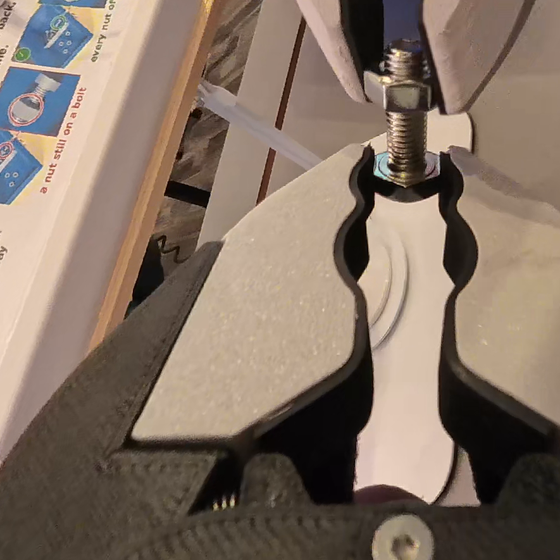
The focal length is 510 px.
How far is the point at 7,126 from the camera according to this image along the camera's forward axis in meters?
0.250

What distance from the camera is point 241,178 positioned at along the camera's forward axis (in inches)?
23.80

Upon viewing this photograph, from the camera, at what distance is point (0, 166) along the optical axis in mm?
247

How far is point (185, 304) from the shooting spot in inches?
3.49

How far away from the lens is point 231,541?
5.7cm

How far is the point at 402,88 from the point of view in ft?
0.324

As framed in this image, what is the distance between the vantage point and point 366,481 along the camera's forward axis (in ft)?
0.974
